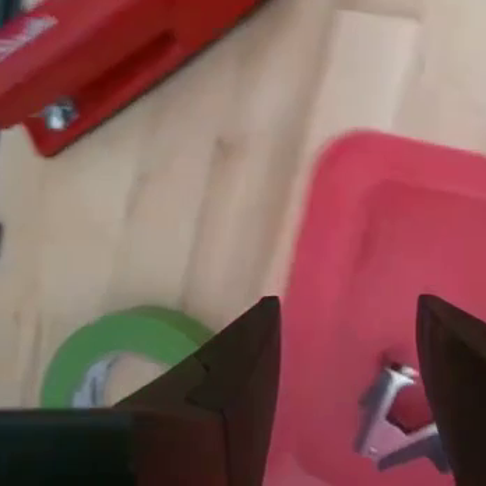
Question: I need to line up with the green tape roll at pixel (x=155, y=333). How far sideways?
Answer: 3.6 inches left

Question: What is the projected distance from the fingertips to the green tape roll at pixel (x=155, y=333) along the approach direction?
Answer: roughly 4.4 inches

